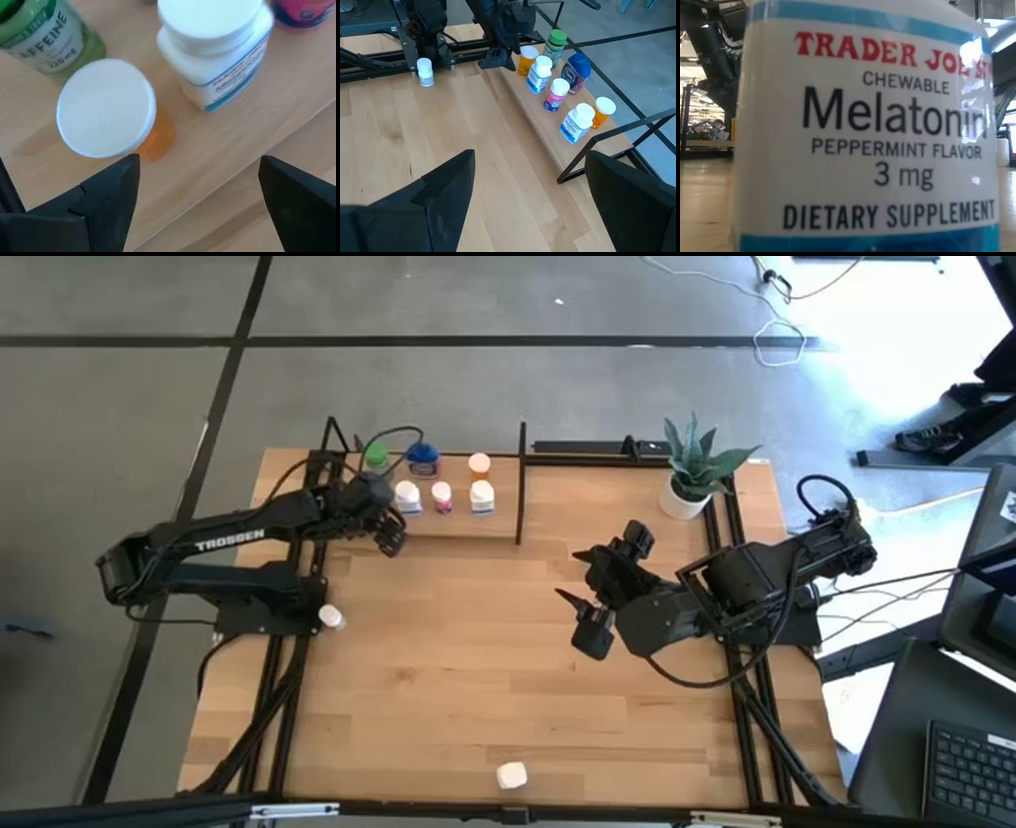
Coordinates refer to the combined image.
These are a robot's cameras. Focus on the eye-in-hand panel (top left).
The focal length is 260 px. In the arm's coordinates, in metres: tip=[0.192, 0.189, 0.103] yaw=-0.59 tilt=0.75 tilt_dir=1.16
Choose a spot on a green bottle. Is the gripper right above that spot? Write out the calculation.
Green bottle: pixel (19, 16)
Where the gripper would land: (208, 186)
Error right in the image ≈ -0.077 m
Error up in the image ≈ 0.065 m
Image right, in the arm's axes = (cos(yaw), sin(yaw)) = (cos(-0.59), sin(-0.59)) = (0.831, -0.556)
Image up, in the arm's axes = (-sin(yaw), cos(yaw)) = (0.556, 0.831)
Move = error right × image right + error up × image up = -0.077 × (0.831, -0.556) + 0.065 × (0.556, 0.831) = (-0.028, 0.097) m
Goal = tip + move = (0.192, 0.189) + (-0.028, 0.097) = (0.164, 0.286) m
Distance to move = √((-0.028)² + 0.097²) = 0.101 m
Lined up (within 0.02 m)? 0.101 ≥ 0.02, so no
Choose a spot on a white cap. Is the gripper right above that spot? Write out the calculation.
White cap: pixel (108, 109)
Where the gripper would land: (208, 186)
Error right in the image ≈ -0.036 m
Error up in the image ≈ 0.021 m
Image right, in the arm's axes = (cos(yaw), sin(yaw)) = (cos(-0.59), sin(-0.59)) = (0.831, -0.556)
Image up, in the arm's axes = (-sin(yaw), cos(yaw)) = (0.556, 0.831)
Move = error right × image right + error up × image up = -0.036 × (0.831, -0.556) + 0.021 × (0.556, 0.831) = (-0.018, 0.037) m
Goal = tip + move = (0.192, 0.189) + (-0.018, 0.037) = (0.174, 0.226) m
Distance to move = √((-0.018)² + 0.037²) = 0.041 m
Lined up (within 0.02 m)? 0.041 ≥ 0.02, so no
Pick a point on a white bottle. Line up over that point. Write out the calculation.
White bottle: pixel (215, 34)
Where the gripper would land: (208, 186)
Error right in the image ≈ 0.010 m
Error up in the image ≈ 0.038 m
Image right, in the arm's axes = (cos(yaw), sin(yaw)) = (cos(-0.59), sin(-0.59)) = (0.831, -0.556)
Image up, in the arm's axes = (-sin(yaw), cos(yaw)) = (0.556, 0.831)
Move = error right × image right + error up × image up = 0.010 × (0.831, -0.556) + 0.038 × (0.556, 0.831) = (0.029, 0.026) m
Goal = tip + move = (0.192, 0.189) + (0.029, 0.026) = (0.221, 0.215) m
Distance to move = √(0.029² + 0.026²) = 0.039 m
Lined up to begin with (within 0.02 m)? 0.039 ≥ 0.02, so no
